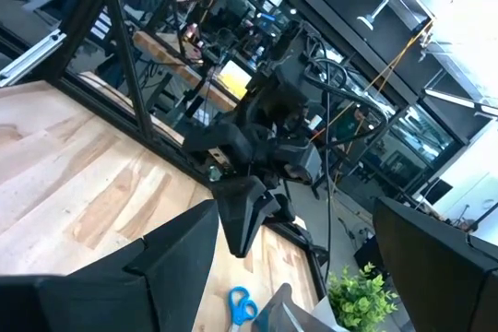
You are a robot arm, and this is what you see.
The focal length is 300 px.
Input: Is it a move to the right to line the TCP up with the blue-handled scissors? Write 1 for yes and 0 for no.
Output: 0
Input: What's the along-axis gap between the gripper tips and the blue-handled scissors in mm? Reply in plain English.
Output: In the pointing direction, the distance still to close between the jaws and the blue-handled scissors is 256 mm.
